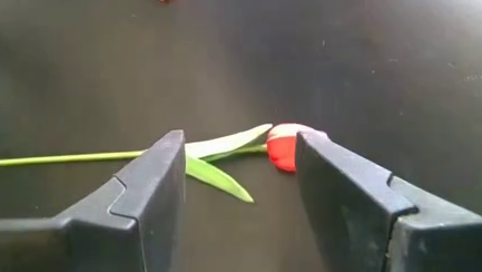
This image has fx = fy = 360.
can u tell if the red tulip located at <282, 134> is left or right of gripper Right
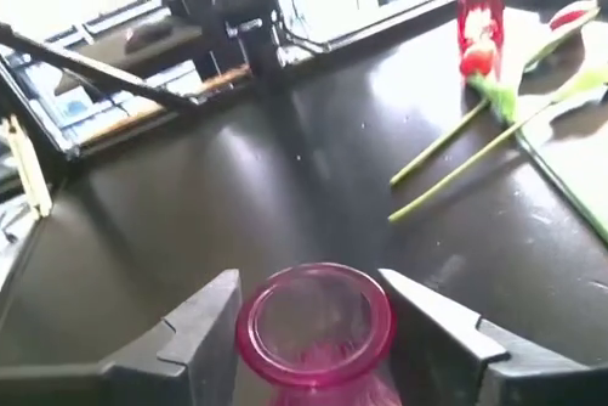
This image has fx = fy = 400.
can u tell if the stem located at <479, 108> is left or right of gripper Right
